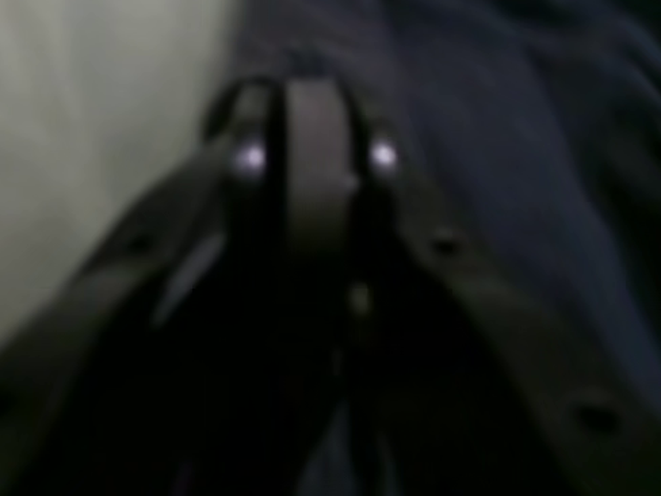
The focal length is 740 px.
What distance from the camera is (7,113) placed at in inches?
8.36

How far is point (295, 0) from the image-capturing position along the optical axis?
0.256 metres

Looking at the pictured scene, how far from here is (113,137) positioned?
0.226m

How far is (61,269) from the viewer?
21.3 centimetres

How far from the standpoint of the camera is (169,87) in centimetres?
23.8

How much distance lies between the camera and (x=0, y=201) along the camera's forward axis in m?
0.208

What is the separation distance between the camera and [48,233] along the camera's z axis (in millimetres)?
212

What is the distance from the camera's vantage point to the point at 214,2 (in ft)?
0.819
